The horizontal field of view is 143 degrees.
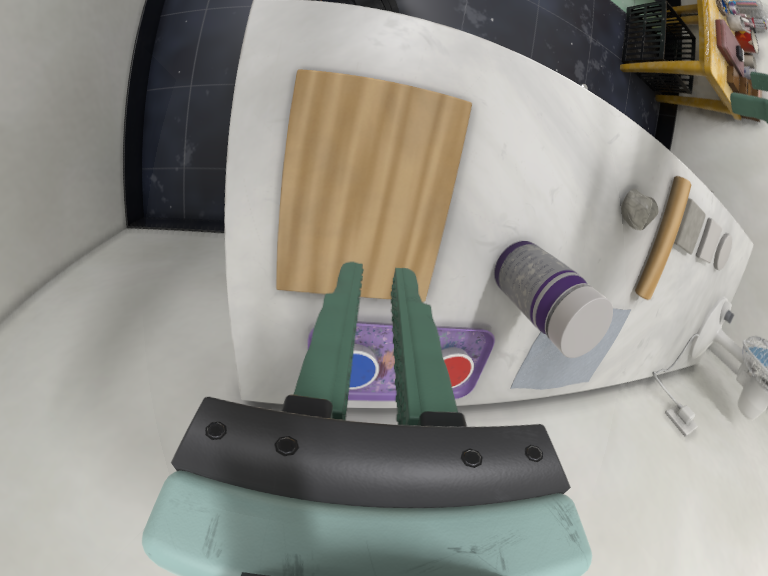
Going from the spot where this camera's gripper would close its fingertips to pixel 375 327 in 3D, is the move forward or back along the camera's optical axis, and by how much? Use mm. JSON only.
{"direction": "forward", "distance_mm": 162}

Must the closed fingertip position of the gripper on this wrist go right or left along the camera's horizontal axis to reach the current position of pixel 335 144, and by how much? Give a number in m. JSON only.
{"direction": "left", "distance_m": 0.036}

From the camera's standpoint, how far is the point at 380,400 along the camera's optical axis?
37.4 centimetres

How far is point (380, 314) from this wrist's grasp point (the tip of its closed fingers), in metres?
0.162

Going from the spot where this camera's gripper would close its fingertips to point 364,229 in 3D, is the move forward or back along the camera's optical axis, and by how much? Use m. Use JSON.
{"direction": "forward", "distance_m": 0.099}

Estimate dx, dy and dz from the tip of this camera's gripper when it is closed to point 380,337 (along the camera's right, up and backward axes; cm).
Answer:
(0.0, -6.0, -17.0)

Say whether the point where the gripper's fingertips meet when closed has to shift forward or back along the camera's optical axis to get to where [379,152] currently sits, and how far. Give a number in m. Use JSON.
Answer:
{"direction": "forward", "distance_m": 0.069}

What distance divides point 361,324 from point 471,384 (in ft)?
0.622

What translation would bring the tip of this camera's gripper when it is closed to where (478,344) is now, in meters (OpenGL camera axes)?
(0.121, -0.075, -0.199)

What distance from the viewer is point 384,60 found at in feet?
0.688

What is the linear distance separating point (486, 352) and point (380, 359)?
0.135 meters

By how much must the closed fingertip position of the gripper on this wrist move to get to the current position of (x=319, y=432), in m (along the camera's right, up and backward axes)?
(-0.009, -0.034, 0.112)

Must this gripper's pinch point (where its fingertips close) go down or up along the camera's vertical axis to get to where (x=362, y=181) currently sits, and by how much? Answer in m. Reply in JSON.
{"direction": "up", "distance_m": 0.084}

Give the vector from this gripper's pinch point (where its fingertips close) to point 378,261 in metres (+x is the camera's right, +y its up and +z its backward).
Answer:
(-0.001, 0.020, -0.116)

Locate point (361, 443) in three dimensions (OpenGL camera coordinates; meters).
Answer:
(-0.004, -0.031, -0.055)

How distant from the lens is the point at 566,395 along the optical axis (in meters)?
0.488

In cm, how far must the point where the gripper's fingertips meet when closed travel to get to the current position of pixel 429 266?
13.6

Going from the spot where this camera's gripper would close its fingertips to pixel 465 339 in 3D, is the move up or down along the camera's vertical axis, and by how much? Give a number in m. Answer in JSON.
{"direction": "down", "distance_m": 0.067}

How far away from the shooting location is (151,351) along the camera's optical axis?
39.9 centimetres

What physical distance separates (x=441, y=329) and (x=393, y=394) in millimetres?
117
